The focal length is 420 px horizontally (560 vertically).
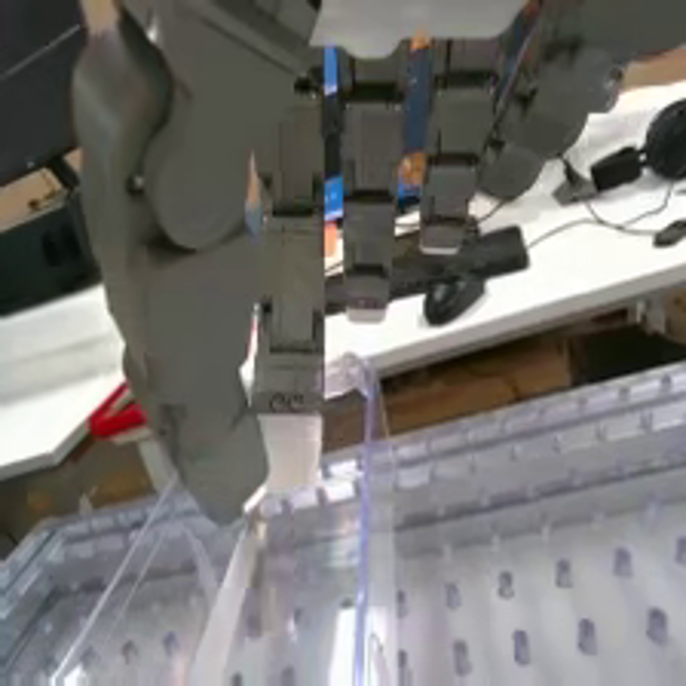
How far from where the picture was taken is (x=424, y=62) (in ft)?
2.750

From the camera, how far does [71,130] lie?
0.947 metres

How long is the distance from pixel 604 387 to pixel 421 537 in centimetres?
14.4

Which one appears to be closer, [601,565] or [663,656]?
[663,656]

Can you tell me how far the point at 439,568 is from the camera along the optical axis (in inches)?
8.62

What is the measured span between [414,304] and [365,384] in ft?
1.450

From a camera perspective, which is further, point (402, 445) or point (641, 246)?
point (641, 246)

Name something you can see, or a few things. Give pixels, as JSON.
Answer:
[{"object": "clear container", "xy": [365, 512]}]

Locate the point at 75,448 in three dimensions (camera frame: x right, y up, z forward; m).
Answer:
(-0.473, -0.140, 0.722)

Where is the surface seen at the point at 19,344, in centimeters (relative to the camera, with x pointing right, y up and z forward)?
(-75.8, -0.5, 96.2)

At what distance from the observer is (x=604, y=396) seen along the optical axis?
0.875 feet

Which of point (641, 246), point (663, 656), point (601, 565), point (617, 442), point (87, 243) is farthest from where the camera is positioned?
point (87, 243)

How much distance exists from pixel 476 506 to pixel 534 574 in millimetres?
46

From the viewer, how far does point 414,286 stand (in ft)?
2.353

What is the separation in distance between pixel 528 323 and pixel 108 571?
503mm

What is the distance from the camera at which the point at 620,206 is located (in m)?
0.747

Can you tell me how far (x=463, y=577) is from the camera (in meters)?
0.210

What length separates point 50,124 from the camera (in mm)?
963
